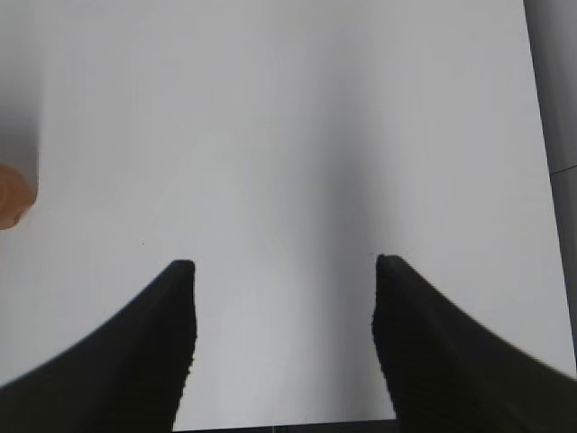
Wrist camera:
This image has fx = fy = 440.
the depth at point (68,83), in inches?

17.7 in.

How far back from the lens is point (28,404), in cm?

6.1 cm.

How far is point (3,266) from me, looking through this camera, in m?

0.427 m.

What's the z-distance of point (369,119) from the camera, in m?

0.440 m.

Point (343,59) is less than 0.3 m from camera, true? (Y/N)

N.

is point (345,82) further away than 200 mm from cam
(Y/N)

Y.

